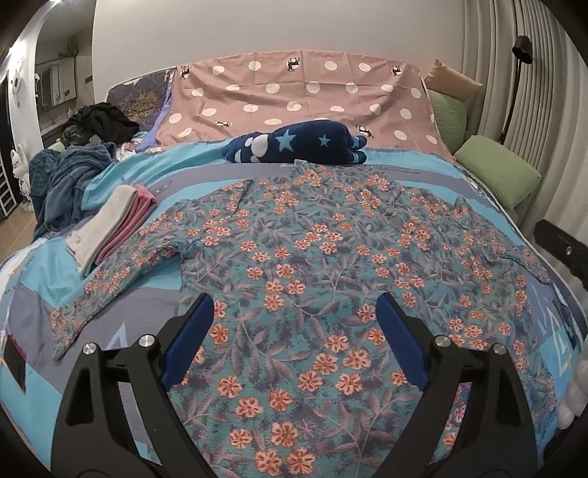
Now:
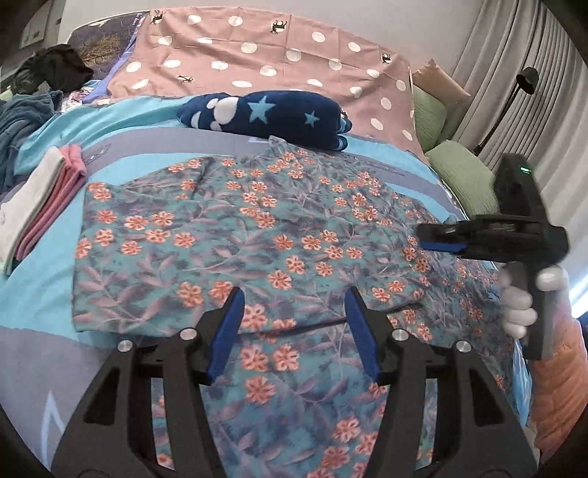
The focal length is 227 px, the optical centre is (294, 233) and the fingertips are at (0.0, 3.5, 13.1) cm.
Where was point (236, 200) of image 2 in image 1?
[270, 204]
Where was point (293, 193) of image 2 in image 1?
[311, 196]
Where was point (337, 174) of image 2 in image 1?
[349, 179]
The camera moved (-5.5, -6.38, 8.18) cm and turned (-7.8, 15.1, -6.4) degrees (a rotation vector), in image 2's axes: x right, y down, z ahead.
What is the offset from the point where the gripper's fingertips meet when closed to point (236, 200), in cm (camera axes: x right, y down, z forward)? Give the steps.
Same point in image 1: (270, 204)
Lens distortion: small
Corrected for the turn = (270, 204) rotated by (7.8, -15.1, 6.4) degrees = (210, 162)
Parallax in y = 162 - 200 = -38 px
Pixels from centre = 162 - 233 = -71 px
Depth = (focal length * move down - pixels from centre * move ahead) / parallax = (227 * (-6.38) - (-71) * 8.18) / (-38) = (-1448.26 - (-580.78)) / (-38) = -867.48 / (-38) = 22.8 cm
Right of the camera ≈ -6.0 cm
Down from the camera ≈ -3.4 cm
Offset = (right, down, depth) - fingertips = (-6.0, -3.4, 22.8) - (0.0, 3.5, 13.1) = (-6.0, -6.9, 9.7) cm
Is that point where the fingertips would close? no
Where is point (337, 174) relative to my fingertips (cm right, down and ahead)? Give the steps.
Same point in image 1: (349, 179)
Lens distortion: small
Corrected for the turn = (349, 179) rotated by (7.8, -15.1, 6.4) degrees = (297, 151)
Parallax in x = 297 - 337 = -40 px
Pixels from centre = 297 - 294 = 3 px
Depth = (focal length * move right - pixels from centre * move ahead) / parallax = (227 * (-5.5) - 3 * 8.18) / (-40) = (-1248.5 - 24.54) / (-40) = -1273.04 / (-40) = 31.8 cm
Right of the camera ≈ 6.4 cm
Down from the camera ≈ -8.6 cm
Offset = (right, down, depth) - fingertips = (6.4, -8.6, 31.8) - (0.0, 3.5, 13.1) = (6.4, -12.1, 18.7) cm
Is that point where the fingertips would close? no
